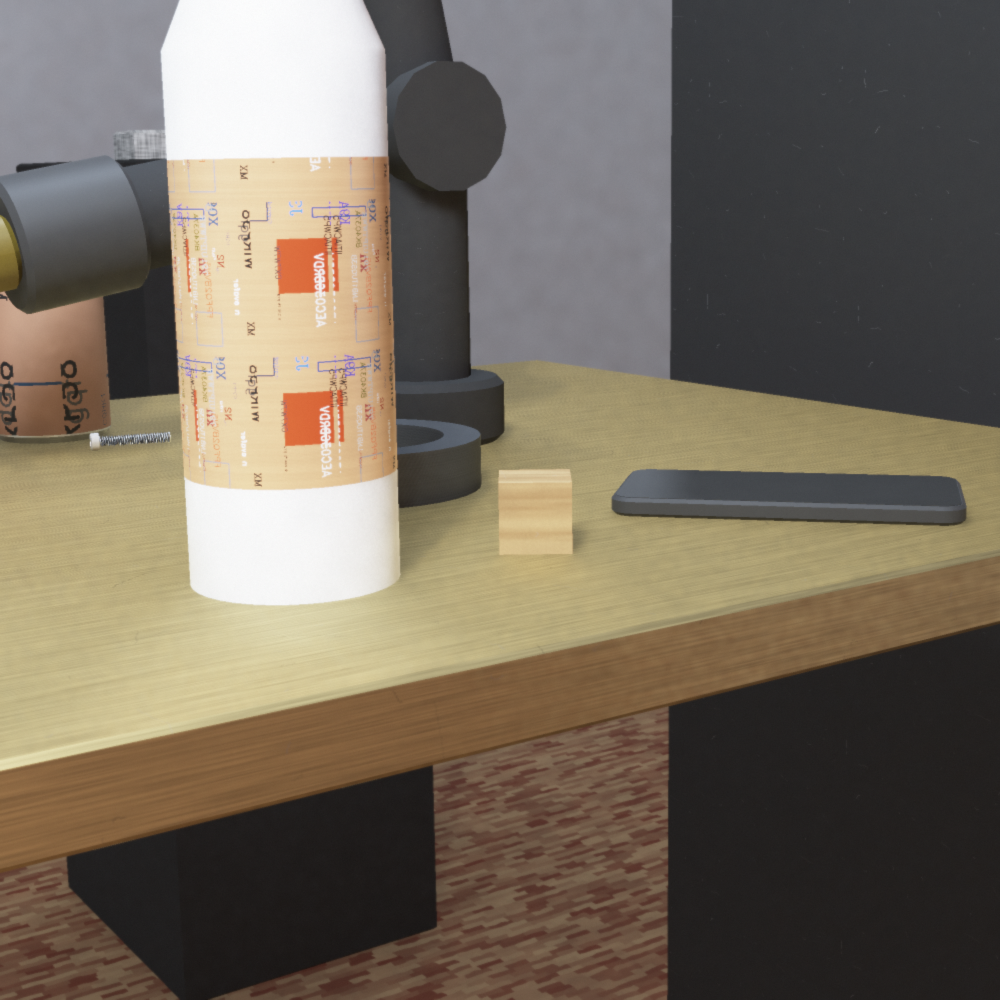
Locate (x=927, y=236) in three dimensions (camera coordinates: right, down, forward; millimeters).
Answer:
(293, -181, 1118)

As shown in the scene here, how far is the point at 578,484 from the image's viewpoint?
76.4cm

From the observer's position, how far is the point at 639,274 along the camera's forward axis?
13.929 ft

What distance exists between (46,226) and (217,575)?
26.3 centimetres

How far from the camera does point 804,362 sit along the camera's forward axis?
48.46 inches

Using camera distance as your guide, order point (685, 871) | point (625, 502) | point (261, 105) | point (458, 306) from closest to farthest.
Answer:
point (261, 105) < point (625, 502) < point (458, 306) < point (685, 871)

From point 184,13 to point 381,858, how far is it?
1853 millimetres

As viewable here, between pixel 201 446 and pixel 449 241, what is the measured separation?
0.334m

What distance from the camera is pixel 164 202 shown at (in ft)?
2.570

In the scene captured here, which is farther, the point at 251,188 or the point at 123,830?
the point at 251,188

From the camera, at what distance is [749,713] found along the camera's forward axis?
1333mm

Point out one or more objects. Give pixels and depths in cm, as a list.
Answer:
- bolt [127,440]: 88.4 cm
- phone [792,497]: 68.4 cm

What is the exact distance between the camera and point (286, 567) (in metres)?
0.555

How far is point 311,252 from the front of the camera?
53.7 centimetres

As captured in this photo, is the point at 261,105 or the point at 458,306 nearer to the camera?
the point at 261,105

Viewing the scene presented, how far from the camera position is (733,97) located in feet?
4.131

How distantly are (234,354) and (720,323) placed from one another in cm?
81.1

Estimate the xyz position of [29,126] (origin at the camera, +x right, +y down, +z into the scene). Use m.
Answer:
(-1.042, -0.827, 3.606)
